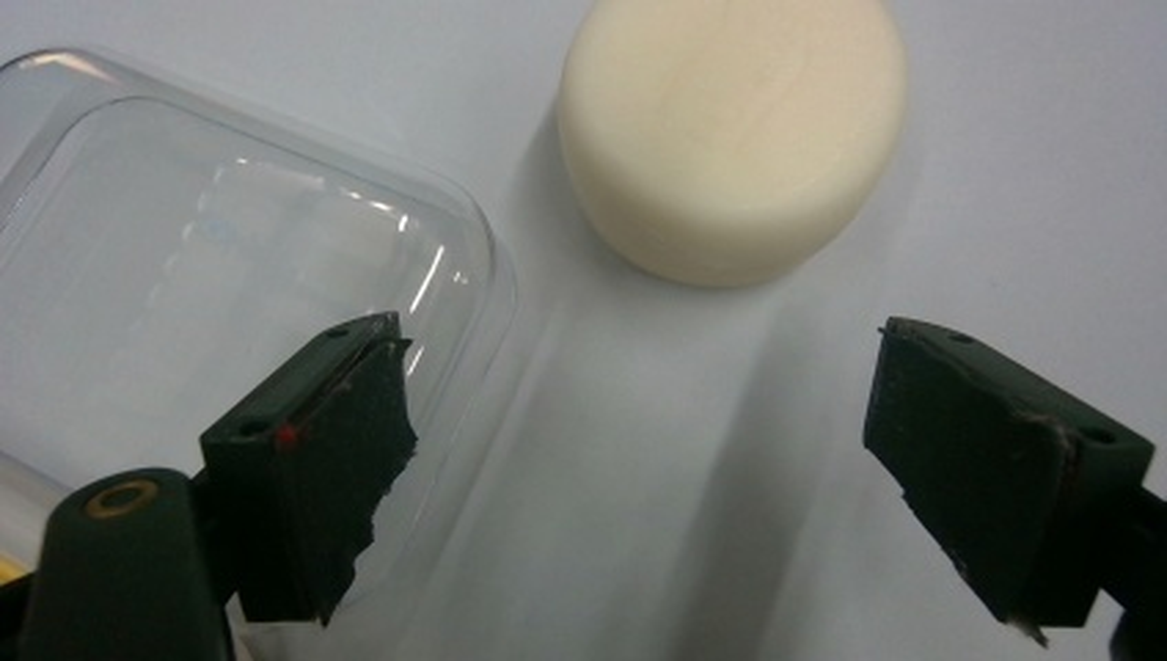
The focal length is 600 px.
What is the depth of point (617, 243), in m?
0.121
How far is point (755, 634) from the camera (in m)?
0.119
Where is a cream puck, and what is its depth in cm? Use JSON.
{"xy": [733, 130], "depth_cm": 10.3}
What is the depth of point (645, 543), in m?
0.125
